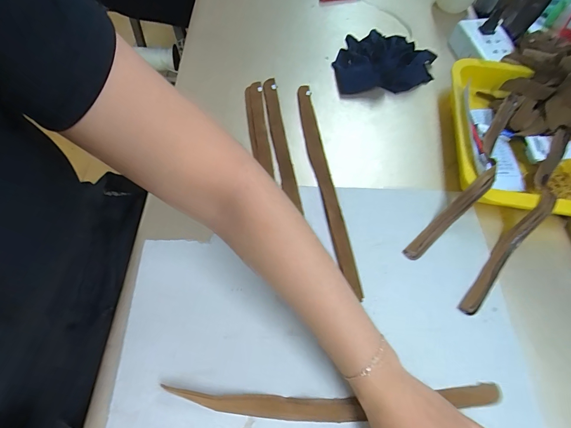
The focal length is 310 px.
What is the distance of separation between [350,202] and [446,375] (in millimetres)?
209

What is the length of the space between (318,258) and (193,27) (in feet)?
1.884

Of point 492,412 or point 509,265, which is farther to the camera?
point 509,265

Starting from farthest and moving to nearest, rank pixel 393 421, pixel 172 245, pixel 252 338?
pixel 172 245
pixel 252 338
pixel 393 421

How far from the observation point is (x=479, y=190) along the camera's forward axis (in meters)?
0.369

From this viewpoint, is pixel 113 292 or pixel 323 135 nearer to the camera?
pixel 113 292

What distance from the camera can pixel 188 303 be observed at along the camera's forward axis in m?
0.327

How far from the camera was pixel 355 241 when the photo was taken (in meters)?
0.375

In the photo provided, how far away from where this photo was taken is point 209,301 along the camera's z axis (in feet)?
1.080

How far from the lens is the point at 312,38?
1.772 ft

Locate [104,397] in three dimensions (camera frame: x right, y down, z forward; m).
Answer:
(-0.163, 0.166, 0.284)

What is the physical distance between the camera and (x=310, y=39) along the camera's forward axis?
53.9 centimetres

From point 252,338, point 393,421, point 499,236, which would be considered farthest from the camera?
point 499,236

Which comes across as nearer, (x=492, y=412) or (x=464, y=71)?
(x=492, y=412)

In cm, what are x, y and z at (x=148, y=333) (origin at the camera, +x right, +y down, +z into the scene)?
(-13.6, 11.8, 31.1)

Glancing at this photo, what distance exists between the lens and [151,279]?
332 millimetres

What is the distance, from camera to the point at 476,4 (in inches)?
23.36

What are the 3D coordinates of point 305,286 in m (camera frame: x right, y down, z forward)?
(0.016, 0.059, 0.255)

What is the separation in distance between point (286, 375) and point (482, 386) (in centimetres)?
19.4

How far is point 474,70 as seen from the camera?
481 mm

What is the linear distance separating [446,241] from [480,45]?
349 mm

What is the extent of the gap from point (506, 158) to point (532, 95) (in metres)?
0.096

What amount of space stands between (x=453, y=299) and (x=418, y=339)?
0.062 meters
